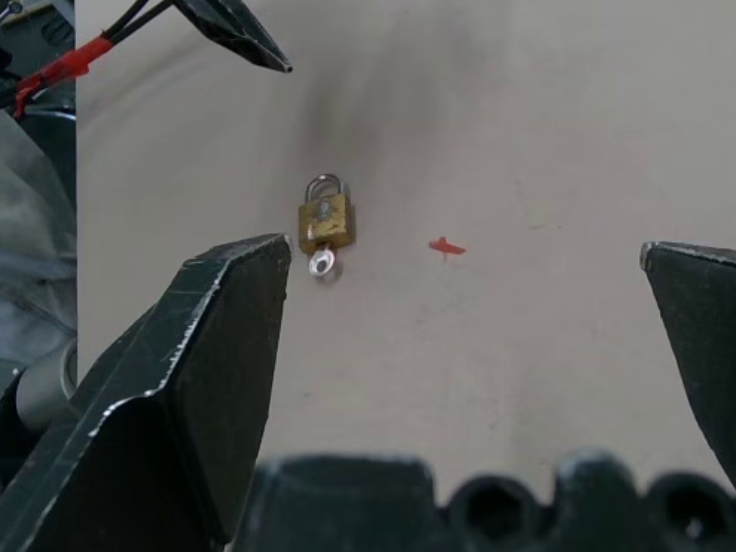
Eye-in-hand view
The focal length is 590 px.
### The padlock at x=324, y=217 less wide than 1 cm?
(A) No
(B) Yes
A

